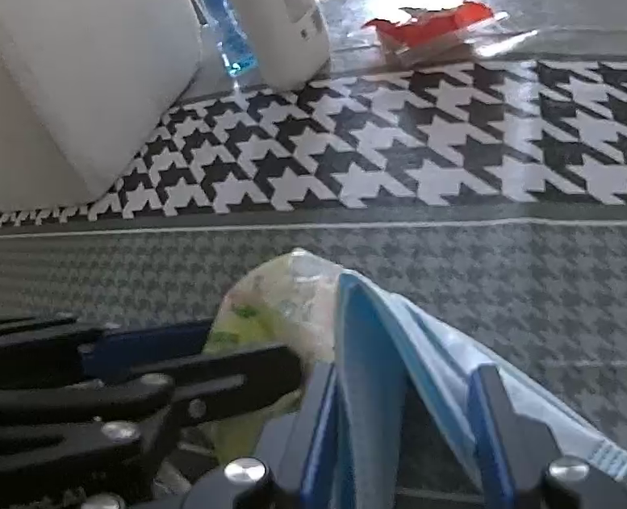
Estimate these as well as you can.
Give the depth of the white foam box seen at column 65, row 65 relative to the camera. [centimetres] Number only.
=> 26.2
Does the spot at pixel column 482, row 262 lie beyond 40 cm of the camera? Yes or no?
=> no
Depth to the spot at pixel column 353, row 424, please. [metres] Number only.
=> 0.103
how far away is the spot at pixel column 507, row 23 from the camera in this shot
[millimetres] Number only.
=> 286
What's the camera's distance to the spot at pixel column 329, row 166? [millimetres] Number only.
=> 243
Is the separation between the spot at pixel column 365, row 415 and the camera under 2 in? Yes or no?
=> no
